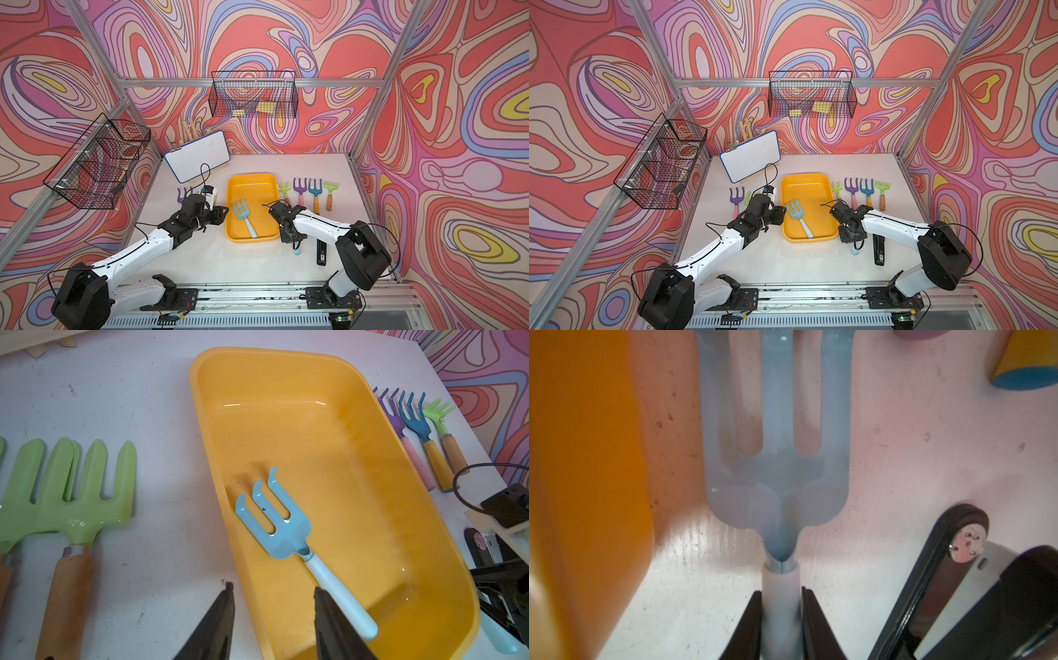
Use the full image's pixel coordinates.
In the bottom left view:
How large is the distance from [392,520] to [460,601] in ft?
0.337

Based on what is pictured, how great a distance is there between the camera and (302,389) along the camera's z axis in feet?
0.979

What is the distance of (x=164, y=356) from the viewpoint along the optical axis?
27.5 centimetres

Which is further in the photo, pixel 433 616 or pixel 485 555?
pixel 485 555

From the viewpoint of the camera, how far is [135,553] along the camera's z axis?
19.3cm

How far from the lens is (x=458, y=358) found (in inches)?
21.67

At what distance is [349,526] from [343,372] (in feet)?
0.689

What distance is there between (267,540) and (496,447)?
70.4 centimetres

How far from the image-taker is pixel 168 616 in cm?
18.5

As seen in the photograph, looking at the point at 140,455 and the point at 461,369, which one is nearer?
the point at 140,455

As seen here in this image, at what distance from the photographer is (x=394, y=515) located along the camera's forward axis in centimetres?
26.8

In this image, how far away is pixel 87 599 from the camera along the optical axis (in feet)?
0.543

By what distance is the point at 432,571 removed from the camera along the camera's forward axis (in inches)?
9.35

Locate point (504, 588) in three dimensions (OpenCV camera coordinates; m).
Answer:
(0.260, 0.095, 0.205)

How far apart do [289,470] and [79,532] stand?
8.81 inches

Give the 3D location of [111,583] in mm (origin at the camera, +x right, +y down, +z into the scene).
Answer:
(-134, 73, 181)

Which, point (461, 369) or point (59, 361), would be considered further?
point (461, 369)
